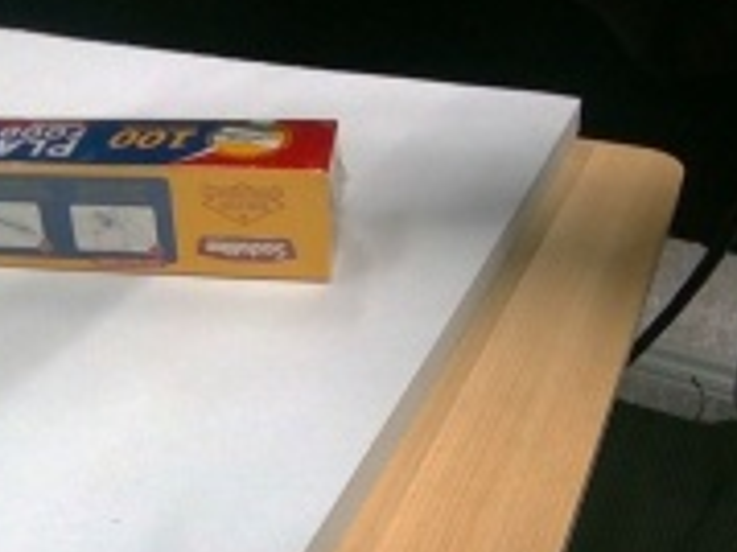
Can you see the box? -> Yep.
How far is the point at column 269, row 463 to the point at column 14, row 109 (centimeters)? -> About 36.1 centimetres.
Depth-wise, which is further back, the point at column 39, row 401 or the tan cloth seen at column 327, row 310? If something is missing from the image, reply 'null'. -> null
